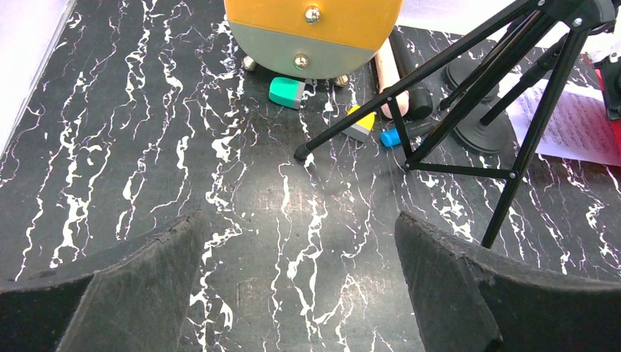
So how far away from us is the surface at (427,189) in this picture, in cm? Digits only.
Answer:
47.9
I need to know: is the surface at (538,192) over 80 cm from the camera?
Answer:
nope
Estimate how far from the lens the surface at (403,168) is. Use cm. Digits only.
Answer:
49.0
Of the two, the surface at (93,314) and the surface at (363,35), which one is farther back?
Answer:
surface at (363,35)
Taking the surface at (512,181) as the reference, how far behind it is the surface at (75,144) in depth, in cm? Digits only.
Answer:
8.9
Distance between the surface at (538,192) and the surface at (363,35) please
Use cm. Digits only.
Answer:
38.7
What is the Euclidean distance between the surface at (512,181) and the surface at (403,168), in cm? Digits only.
Answer:
18.5
